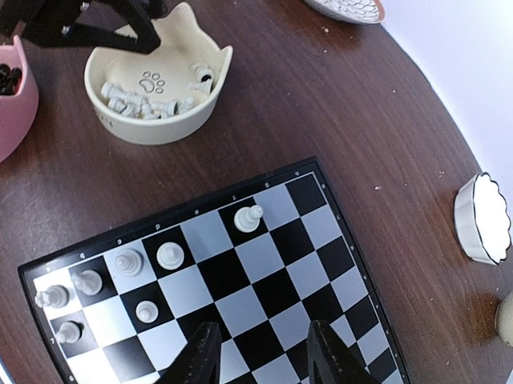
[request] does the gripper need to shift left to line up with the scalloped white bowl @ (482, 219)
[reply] No.
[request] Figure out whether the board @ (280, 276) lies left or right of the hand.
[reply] Right.
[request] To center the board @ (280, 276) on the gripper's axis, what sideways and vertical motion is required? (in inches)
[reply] Right 0.6 inches, down 2.3 inches.
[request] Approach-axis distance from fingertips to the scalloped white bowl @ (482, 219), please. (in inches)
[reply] About 9.0 inches.
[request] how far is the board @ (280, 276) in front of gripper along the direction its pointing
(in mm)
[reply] About 101 millimeters.
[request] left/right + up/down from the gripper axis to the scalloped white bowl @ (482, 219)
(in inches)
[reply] Right 14.1 inches, down 3.6 inches.
